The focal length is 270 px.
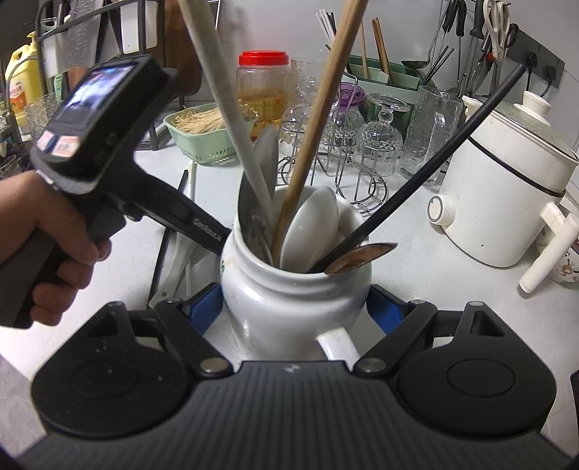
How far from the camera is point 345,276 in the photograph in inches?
3.88

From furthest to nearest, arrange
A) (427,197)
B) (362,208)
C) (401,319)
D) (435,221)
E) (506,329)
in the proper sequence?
(427,197) > (362,208) > (435,221) > (401,319) > (506,329)

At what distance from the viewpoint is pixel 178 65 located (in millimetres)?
417

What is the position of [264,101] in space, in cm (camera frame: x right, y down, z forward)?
(-5.1, -22.0, 43.7)

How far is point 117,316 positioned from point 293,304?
0.064 meters

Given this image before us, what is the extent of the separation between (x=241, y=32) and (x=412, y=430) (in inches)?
23.64

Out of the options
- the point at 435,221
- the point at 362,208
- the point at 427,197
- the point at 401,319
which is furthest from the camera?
the point at 427,197

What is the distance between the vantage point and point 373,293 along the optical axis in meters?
0.115

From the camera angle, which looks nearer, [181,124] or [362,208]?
[362,208]

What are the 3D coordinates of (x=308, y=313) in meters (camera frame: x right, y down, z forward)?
(0.006, 0.034, 0.097)

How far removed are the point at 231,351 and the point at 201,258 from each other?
11.0 centimetres

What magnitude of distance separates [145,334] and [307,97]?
1.374 feet

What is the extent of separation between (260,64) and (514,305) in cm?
52.7

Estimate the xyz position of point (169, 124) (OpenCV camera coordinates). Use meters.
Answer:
(-0.199, -0.162, 0.377)

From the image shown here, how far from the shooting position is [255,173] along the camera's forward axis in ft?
0.294

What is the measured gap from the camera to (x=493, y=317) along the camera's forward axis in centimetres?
6.9

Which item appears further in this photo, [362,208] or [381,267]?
[362,208]

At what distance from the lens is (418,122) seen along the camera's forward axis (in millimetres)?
348

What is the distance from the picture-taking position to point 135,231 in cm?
28.4

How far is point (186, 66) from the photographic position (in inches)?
16.49

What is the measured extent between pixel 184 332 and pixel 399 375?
0.059m

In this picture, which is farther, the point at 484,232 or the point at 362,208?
the point at 362,208

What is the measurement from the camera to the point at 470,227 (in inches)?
10.83
